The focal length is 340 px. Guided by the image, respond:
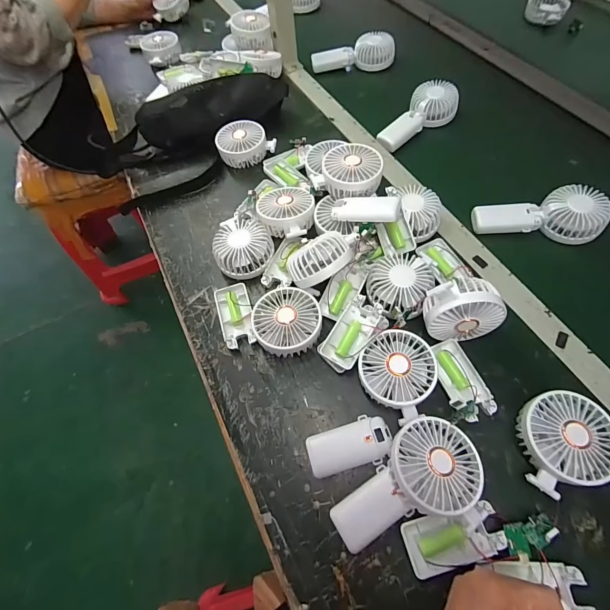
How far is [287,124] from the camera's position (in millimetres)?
694

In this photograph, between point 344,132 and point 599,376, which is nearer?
point 599,376

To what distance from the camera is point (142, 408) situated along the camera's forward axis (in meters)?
1.199

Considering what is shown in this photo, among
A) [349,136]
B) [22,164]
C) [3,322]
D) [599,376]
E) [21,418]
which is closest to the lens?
[599,376]

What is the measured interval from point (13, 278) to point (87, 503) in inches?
43.51

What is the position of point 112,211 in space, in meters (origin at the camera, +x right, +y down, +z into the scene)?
(-0.868, -0.426, 1.547)

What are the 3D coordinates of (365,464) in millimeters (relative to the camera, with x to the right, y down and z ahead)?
(66, 174, 371)

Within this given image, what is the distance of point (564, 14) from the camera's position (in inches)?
32.00

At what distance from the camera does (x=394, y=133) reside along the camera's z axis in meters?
0.631

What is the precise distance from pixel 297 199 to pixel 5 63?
0.795m

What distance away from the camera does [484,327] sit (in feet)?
1.336

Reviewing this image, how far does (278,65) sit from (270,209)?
469mm

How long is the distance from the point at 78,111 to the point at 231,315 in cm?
89.2

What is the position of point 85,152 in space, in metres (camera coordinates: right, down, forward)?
(-0.634, -0.442, 0.994)

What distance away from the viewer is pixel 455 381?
40.4 cm

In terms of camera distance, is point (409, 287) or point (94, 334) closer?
point (409, 287)

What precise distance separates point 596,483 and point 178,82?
939 mm

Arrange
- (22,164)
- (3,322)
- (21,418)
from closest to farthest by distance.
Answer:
(22,164) → (21,418) → (3,322)

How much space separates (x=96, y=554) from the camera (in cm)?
104.4

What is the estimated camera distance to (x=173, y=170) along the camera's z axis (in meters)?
0.637

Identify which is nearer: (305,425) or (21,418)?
(305,425)

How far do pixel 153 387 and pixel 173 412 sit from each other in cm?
12.6

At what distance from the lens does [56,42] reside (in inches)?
29.39
